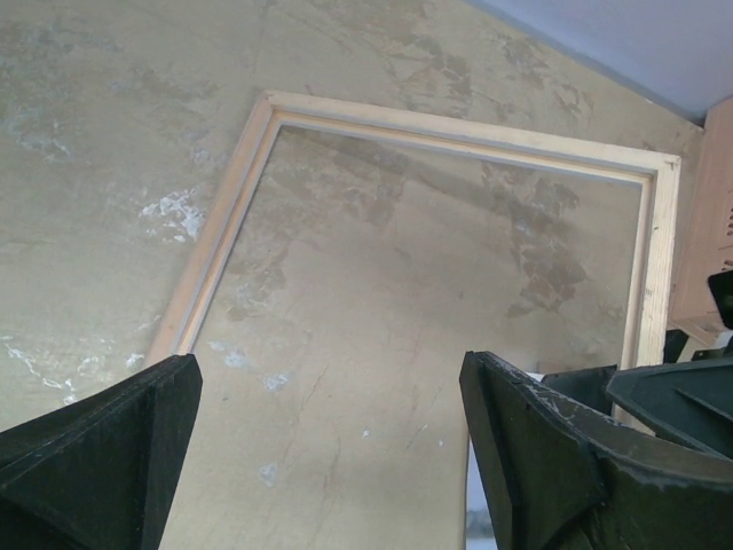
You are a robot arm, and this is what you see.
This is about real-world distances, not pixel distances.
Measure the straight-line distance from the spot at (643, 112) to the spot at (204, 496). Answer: 649 millimetres.
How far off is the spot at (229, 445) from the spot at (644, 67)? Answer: 645 millimetres.
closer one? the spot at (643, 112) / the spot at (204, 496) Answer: The spot at (204, 496).
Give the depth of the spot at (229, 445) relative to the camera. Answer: 369 millimetres.
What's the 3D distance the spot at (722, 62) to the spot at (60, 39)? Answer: 704 millimetres.
